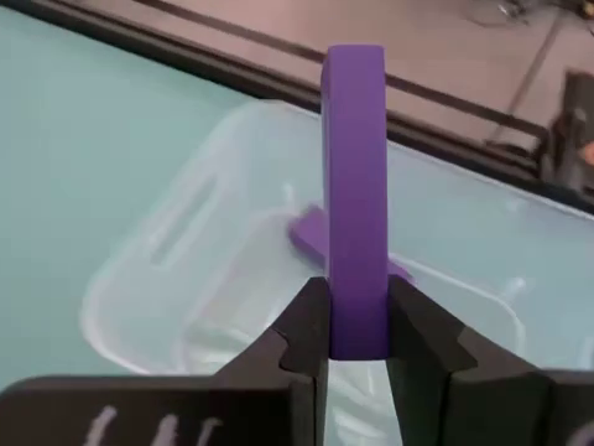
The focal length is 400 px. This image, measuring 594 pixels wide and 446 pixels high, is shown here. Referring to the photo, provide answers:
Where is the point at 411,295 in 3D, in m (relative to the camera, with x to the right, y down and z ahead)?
(0.026, 0.016, 0.089)

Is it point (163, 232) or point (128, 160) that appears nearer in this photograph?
point (163, 232)

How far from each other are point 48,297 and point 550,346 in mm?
277

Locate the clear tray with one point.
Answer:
(222, 259)

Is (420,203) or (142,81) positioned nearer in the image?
(420,203)

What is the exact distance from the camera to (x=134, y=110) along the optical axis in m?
0.305

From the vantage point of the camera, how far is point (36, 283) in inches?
9.22

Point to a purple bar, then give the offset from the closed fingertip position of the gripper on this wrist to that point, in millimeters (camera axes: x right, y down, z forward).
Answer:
(355,160), offset (1, -34, -10)

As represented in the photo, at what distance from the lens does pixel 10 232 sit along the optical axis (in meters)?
0.251

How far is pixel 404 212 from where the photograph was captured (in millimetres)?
261

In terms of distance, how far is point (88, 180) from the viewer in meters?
0.272

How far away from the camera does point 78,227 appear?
0.831ft

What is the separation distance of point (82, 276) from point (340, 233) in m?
0.198

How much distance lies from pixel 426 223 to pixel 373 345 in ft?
0.601

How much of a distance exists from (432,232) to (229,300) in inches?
5.21

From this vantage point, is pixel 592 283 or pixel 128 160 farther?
pixel 128 160

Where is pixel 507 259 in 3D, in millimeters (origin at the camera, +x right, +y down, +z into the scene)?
(127, 22, 236)

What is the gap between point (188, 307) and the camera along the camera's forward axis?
228mm

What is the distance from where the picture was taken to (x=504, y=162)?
27.4 cm
